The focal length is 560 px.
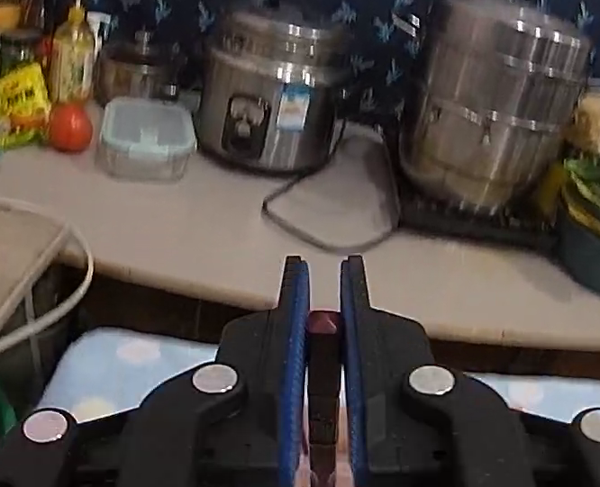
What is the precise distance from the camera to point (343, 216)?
2.841 feet

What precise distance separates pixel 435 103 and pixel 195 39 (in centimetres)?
57.5

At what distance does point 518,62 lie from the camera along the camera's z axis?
71.1 cm

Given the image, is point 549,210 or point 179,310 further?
point 549,210

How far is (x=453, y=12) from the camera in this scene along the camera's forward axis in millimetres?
748

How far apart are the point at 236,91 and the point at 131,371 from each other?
1.554 ft

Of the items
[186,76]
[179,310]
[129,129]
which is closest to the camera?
[179,310]

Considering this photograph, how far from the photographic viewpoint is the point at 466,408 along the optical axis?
0.072 metres

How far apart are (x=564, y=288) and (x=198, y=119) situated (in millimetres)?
672

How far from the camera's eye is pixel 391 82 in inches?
44.45

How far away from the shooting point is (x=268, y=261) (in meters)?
0.726

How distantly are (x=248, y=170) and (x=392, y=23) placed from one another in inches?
17.18

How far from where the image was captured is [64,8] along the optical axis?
0.950 m

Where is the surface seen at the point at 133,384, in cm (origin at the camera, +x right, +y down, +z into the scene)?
(-17.3, 15.4, 55.5)

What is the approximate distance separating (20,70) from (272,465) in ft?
3.187

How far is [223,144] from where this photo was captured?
887 mm

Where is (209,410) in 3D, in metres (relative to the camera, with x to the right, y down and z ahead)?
(-0.013, 0.025, 0.078)

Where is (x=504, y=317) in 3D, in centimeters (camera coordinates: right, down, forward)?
(27.3, 10.8, 71.2)

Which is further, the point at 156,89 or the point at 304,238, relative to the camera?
the point at 156,89

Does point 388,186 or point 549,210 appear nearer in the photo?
point 549,210

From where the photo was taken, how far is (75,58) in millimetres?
918

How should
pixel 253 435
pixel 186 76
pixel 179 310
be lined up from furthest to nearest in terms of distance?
1. pixel 186 76
2. pixel 179 310
3. pixel 253 435

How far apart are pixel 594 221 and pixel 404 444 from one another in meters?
0.807
